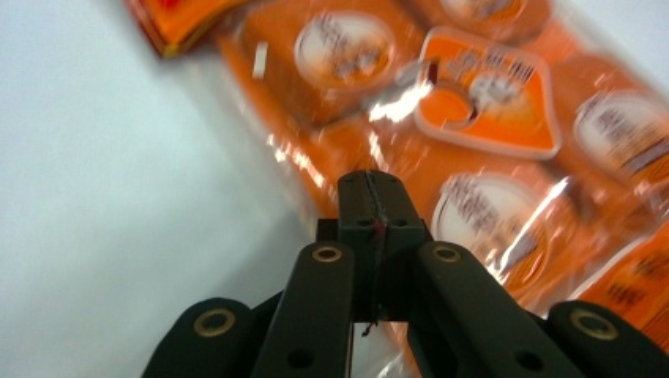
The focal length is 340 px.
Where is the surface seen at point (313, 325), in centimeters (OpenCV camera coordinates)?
(-0.3, 2.0, 5.1)

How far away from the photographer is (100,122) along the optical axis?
0.130m

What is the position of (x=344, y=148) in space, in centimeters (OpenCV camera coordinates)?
(0.3, -1.3, 11.3)

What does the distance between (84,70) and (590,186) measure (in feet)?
0.644

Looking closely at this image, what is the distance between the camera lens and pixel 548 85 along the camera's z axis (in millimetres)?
128

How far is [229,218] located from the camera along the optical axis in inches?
4.74

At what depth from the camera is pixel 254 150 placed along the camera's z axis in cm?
12.1

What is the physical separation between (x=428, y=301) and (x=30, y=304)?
0.120 meters

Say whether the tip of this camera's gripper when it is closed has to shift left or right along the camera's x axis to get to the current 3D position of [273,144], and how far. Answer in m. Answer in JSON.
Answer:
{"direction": "left", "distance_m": 0.030}

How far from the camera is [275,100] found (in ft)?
0.385

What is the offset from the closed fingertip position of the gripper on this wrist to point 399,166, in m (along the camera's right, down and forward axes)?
(0.011, -0.015, -0.002)

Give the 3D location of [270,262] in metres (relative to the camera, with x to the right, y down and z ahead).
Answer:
(-0.022, 0.025, 0.116)

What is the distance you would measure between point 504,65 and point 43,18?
0.190m

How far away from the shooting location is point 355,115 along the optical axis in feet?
0.375

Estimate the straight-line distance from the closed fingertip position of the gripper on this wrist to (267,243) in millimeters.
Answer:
35

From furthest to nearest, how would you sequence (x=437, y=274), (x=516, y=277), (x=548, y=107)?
(x=548, y=107), (x=516, y=277), (x=437, y=274)

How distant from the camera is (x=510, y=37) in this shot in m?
0.133

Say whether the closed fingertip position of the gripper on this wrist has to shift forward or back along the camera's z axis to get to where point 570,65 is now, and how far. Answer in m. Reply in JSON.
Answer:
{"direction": "forward", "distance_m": 0.022}

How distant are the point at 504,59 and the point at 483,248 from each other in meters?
0.073

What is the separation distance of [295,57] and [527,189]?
89 millimetres

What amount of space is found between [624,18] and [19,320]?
0.284 m

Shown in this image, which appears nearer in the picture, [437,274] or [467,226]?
[437,274]

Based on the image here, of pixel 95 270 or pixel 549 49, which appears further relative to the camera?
pixel 549 49

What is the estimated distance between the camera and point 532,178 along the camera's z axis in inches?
4.45

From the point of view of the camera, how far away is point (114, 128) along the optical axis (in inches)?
5.10

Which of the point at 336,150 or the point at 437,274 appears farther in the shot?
the point at 336,150

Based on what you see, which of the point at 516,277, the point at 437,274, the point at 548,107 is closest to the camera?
the point at 437,274
